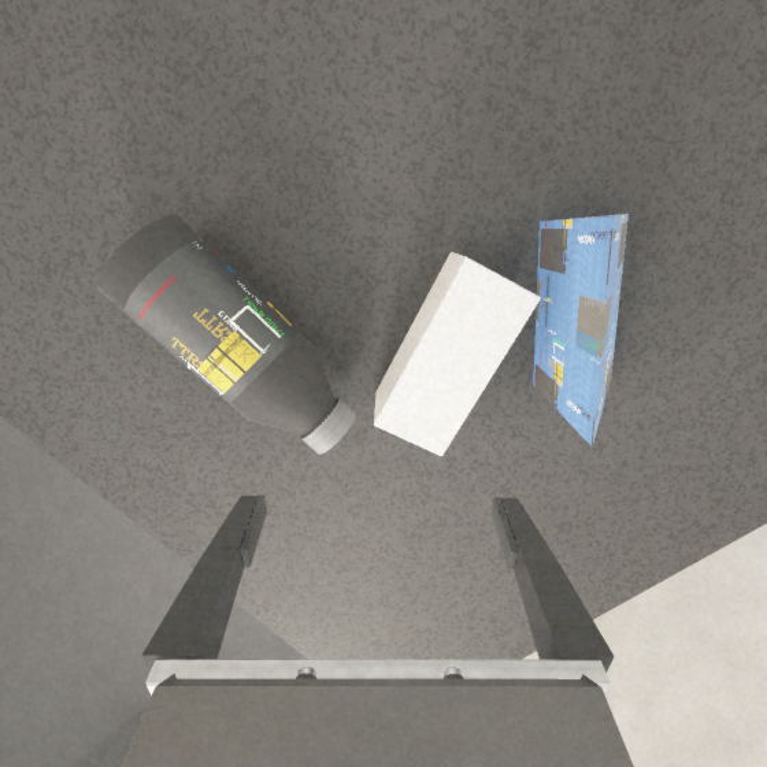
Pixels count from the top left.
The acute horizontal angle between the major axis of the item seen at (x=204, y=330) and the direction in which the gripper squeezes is 46 deg.
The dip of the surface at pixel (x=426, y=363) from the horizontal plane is 0 deg.
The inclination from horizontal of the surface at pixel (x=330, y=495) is 0 deg.
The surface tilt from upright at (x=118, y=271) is 85 deg.
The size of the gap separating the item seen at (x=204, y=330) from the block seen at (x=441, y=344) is 0.011 metres.
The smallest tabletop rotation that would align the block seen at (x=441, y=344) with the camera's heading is 25 deg.
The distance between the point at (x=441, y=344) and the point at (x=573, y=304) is 0.060 metres.
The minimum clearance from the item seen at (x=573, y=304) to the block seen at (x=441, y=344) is 0.014 metres.
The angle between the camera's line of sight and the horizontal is 70 deg.
